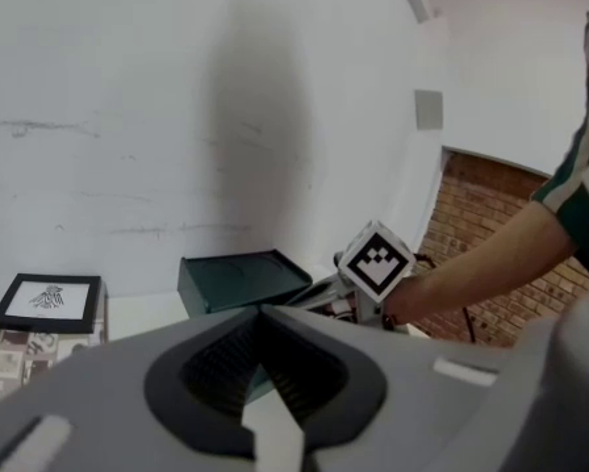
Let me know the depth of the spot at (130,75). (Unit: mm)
That's 160 millimeters.

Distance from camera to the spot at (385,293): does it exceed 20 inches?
no

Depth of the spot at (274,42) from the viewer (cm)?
28.6 centimeters, roughly.

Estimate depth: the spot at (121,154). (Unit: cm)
Around 19.9 centimeters.

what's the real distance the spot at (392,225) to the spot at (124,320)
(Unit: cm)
Around 127.1 centimeters.

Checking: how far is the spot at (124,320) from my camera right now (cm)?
About 24.0 centimeters from the camera.

